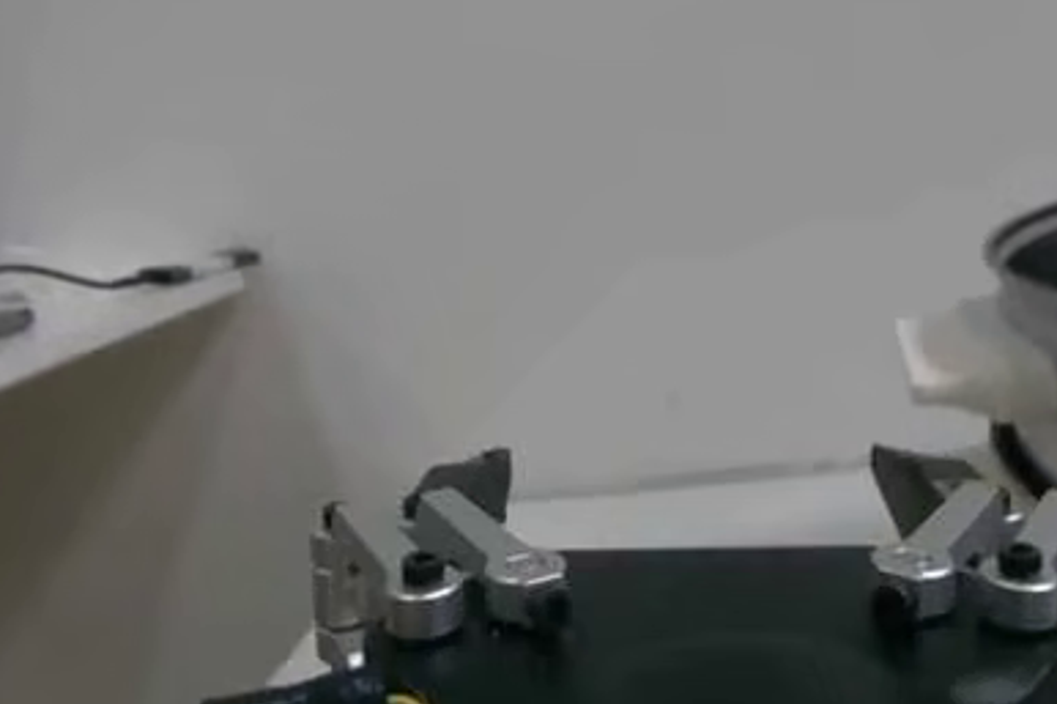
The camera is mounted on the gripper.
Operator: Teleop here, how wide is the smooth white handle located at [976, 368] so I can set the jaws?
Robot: about 4.2 centimetres
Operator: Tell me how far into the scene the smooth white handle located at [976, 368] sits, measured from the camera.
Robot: about 28.9 centimetres
